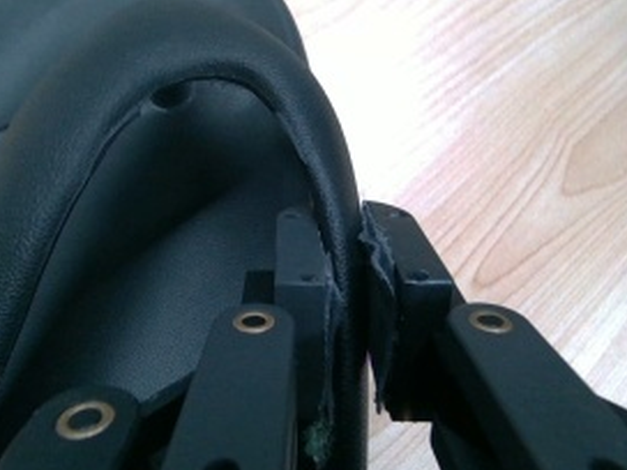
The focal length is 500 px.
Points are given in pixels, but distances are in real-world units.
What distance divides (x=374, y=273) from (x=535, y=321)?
0.355 feet

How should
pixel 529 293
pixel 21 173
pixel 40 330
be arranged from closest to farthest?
pixel 21 173 < pixel 40 330 < pixel 529 293

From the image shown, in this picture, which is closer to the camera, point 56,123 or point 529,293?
point 56,123

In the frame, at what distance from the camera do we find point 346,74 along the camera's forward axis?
18.9 centimetres

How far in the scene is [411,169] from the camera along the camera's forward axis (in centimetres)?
18.1

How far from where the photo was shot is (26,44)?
144 mm

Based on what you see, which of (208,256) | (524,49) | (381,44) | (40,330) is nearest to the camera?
(40,330)

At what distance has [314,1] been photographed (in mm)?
197

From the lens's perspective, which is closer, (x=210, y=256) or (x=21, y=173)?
(x=21, y=173)

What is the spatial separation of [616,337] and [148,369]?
0.16 meters

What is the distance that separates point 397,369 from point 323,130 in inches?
1.77

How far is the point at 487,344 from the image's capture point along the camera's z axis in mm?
69

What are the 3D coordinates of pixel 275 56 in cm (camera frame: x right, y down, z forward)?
(-0.7, -3.3, 9.2)

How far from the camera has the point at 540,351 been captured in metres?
0.07

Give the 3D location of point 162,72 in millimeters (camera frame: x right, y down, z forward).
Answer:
(-26, -28, 85)

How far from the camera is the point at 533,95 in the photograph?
0.692 feet

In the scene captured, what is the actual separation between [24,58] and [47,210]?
0.09 meters

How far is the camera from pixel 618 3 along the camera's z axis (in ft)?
0.81

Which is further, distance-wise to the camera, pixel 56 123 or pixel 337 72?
pixel 337 72

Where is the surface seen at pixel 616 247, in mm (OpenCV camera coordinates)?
(115, 5, 194)

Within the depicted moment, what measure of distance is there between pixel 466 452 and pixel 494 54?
18.8 cm

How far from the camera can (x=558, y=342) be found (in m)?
0.17

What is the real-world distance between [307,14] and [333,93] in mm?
36
